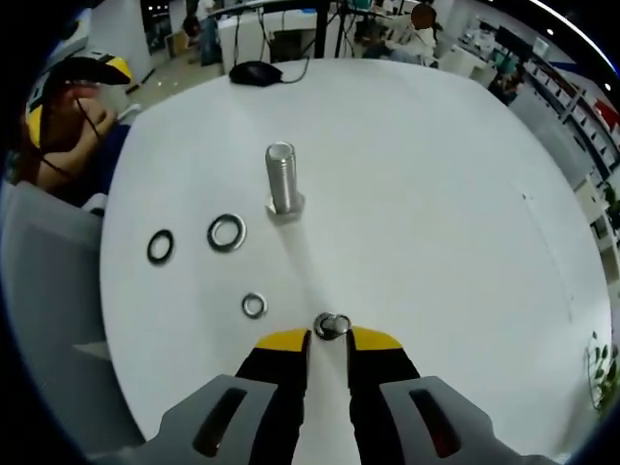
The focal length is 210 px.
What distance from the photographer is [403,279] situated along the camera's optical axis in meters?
0.155

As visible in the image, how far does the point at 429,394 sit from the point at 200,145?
0.297 m

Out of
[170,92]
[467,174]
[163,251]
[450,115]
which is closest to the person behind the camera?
[163,251]

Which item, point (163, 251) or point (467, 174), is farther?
point (467, 174)

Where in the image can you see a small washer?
(332, 325)

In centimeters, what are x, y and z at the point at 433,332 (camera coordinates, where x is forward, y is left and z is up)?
(13.5, -9.8, -8.0)

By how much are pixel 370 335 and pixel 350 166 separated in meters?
0.166

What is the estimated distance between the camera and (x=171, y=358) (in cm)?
12.1

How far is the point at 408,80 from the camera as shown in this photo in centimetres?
34.6

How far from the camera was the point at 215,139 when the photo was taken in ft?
0.747

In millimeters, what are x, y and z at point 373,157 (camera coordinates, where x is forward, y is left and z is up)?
(215, -69, 83)

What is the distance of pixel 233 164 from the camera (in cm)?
20.7

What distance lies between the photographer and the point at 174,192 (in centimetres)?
19.1

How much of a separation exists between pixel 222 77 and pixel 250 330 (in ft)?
1.509

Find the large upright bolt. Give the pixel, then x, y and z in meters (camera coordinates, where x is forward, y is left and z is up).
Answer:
(283, 182), at (0.139, 0.018, 0.034)

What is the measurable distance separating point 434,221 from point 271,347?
180 mm

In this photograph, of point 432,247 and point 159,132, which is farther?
point 159,132

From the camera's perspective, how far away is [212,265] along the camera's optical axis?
15.8 centimetres

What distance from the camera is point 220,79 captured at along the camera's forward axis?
322 millimetres
